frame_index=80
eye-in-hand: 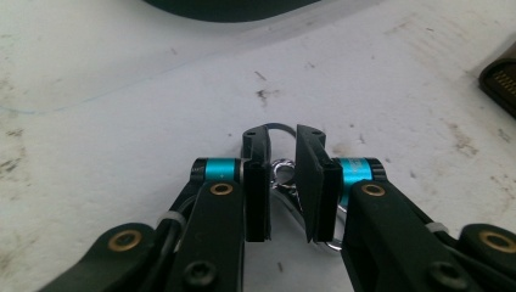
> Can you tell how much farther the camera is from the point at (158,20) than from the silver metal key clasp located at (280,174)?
0.057 metres.
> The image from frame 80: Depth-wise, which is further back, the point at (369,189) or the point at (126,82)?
The point at (126,82).
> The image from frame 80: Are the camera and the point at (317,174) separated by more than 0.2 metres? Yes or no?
No.
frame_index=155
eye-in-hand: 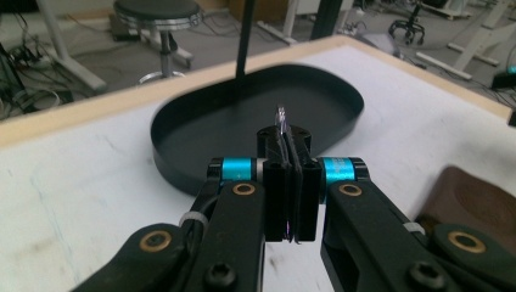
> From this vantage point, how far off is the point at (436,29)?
3.177 metres.
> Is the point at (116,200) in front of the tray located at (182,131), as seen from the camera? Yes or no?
Yes.
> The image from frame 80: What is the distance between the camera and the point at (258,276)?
0.101 metres.
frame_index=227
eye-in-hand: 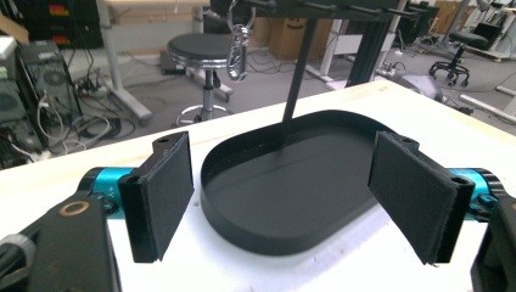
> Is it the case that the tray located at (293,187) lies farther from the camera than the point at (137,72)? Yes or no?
No.
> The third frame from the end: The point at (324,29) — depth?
0.182 metres.
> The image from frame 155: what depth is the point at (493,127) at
0.421 metres.
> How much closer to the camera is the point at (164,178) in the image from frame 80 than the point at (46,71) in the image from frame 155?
1.312 metres.
